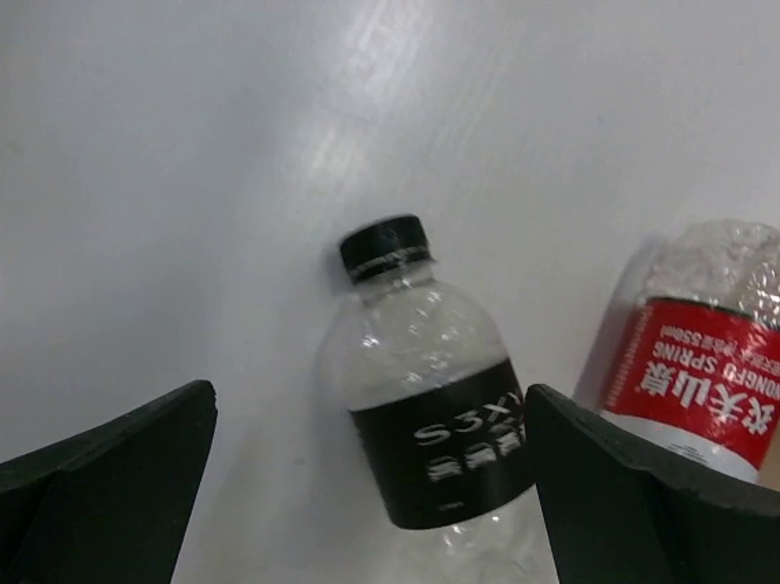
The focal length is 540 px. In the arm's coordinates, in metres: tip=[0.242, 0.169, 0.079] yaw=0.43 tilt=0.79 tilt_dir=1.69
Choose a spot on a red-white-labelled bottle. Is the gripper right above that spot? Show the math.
Red-white-labelled bottle: at (705, 350)
Spot straight below the gripper: (322, 351)
Offset right in the picture ~ 0.136 m
Offset up in the picture ~ 0.004 m
Picture right, in the arm's axes = (cos(yaw), sin(yaw)) = (cos(0.43), sin(0.43)) = (0.909, 0.417)
Picture up, in the arm's axes = (-sin(yaw), cos(yaw)) = (-0.417, 0.909)
Move = offset right * picture right + offset up * picture up = 0.136 * (0.909, 0.417) + 0.004 * (-0.417, 0.909) = (0.122, 0.060) m
New position = tip + move = (0.242, 0.169) + (0.122, 0.060) = (0.364, 0.229) m
Distance to move = sqrt(0.122**2 + 0.060**2) = 0.136 m
Lined up (within 0.02 m)? 0.136 >= 0.02, so no
